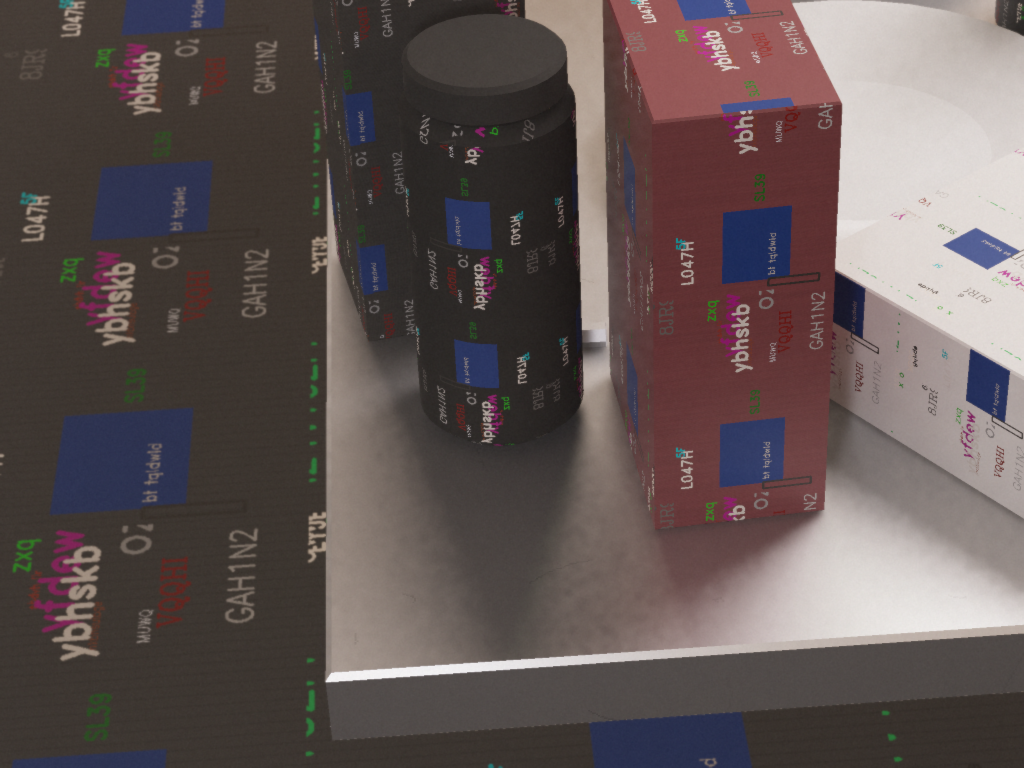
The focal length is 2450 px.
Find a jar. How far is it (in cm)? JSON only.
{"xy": [493, 227], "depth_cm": 82.4}
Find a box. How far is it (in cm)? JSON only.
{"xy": [720, 253], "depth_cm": 78.0}
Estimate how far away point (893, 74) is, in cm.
108.4
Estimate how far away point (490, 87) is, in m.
0.798
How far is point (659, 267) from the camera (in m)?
0.780
